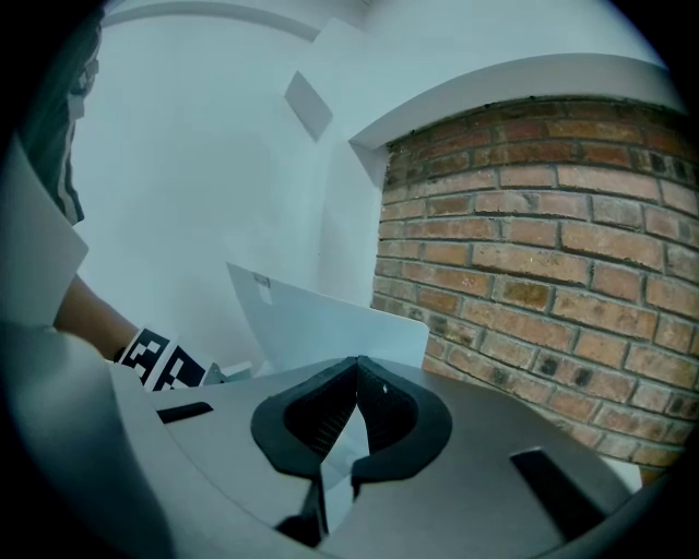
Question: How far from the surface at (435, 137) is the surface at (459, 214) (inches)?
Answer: About 10.0 inches.

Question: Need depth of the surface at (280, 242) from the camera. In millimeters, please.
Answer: About 532 millimeters.

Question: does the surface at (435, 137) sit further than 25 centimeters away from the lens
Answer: Yes.

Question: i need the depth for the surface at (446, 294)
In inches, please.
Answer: About 14.1 inches.

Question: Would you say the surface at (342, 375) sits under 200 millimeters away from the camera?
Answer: Yes.

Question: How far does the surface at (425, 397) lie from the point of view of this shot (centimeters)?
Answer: About 6.0 centimeters.

